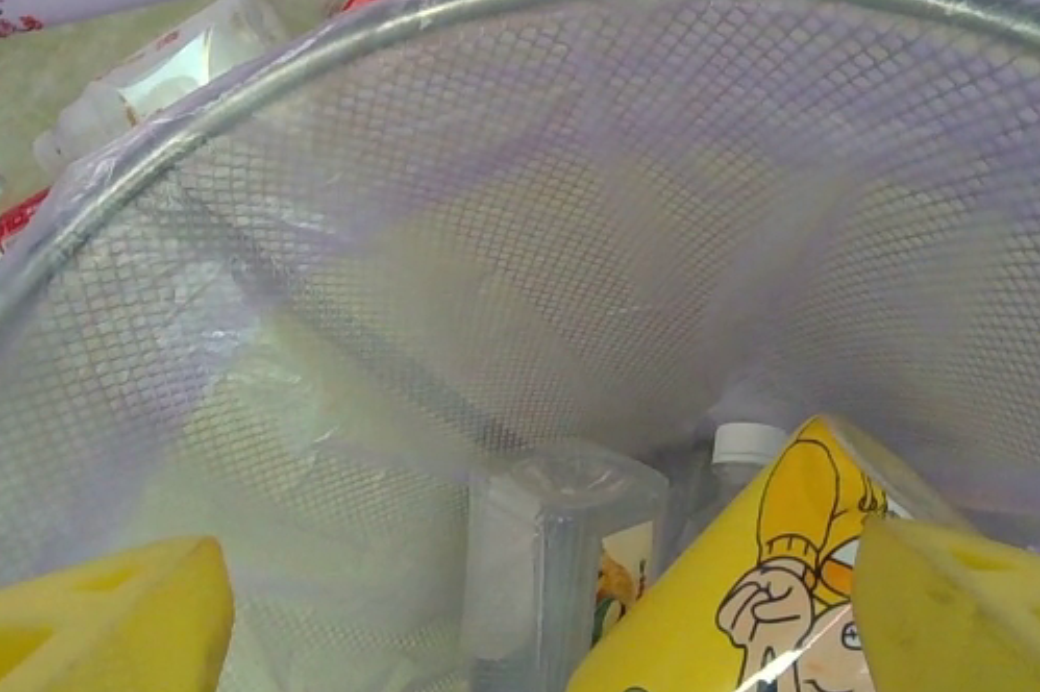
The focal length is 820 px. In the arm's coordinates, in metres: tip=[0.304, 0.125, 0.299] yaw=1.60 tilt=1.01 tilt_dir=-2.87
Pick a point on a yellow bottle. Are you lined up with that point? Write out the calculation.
Yellow bottle: pixel (770, 626)
Going straight down, the gripper lands at: (733, 650)
Offset right in the image ≈ 0.010 m
Offset up in the image ≈ 0.005 m
Image right, in the arm's axes = (cos(yaw), sin(yaw)) = (cos(1.60), sin(1.60)) = (-0.029, 1.000)
Image up, in the arm's axes = (-sin(yaw), cos(yaw)) = (-1.000, -0.029)
Move = offset right · image right + offset up · image up = 0.010 · (-0.029, 1.000) + 0.005 · (-1.000, -0.029) = (-0.005, 0.010) m
Target = tip + move = (0.304, 0.125) + (-0.005, 0.010) = (0.299, 0.135) m
Length of the move = √((-0.005)² + 0.010²) = 0.011 m
Lined up (within 0.02 m)? 0.011 < 0.02, so yes
